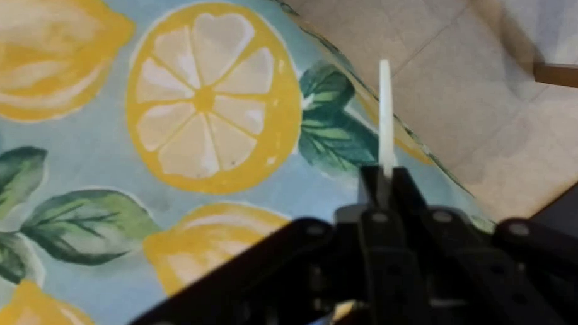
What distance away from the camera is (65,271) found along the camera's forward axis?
0.694 ft

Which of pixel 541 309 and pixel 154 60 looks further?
pixel 154 60

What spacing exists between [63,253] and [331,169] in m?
0.124

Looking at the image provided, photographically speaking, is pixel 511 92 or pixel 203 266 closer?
pixel 203 266

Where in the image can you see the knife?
(385, 108)

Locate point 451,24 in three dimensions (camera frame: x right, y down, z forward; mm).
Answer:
(316, -268, 877)

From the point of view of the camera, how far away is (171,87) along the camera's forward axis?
0.189 metres

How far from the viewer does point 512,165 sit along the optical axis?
945 millimetres

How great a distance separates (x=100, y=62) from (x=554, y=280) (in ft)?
0.567

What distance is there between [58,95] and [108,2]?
0.142 feet

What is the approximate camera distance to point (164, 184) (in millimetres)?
200

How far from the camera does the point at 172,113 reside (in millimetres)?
192

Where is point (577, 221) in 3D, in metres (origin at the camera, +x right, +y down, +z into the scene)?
(0.605, 0.124, 0.959)

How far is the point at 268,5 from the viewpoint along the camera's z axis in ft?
0.610

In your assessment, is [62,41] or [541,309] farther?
[62,41]

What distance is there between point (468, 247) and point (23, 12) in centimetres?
18.5

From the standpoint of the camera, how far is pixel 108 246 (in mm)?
208

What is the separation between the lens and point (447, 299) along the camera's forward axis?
0.338 ft
